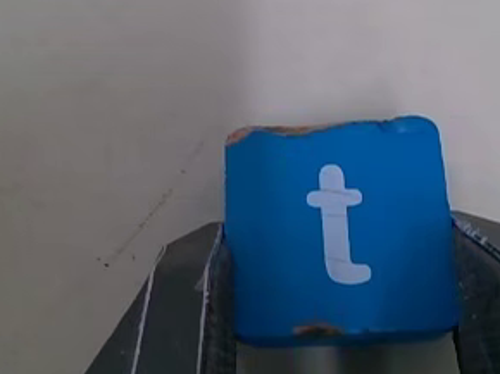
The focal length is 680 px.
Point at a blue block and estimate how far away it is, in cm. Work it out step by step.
Pixel: (337, 214)
Edges: (228, 241), (450, 225)
Size in the image = sqrt((450 - 228)**2 + (241 - 225)**2) = 223 px
Real size ~ 3.0 cm
Distance = focal length * real size / size in the image = 680 * 3.0 / 223 = 9.1 cm
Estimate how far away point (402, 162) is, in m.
0.097
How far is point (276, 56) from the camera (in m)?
0.119
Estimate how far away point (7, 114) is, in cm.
11.4
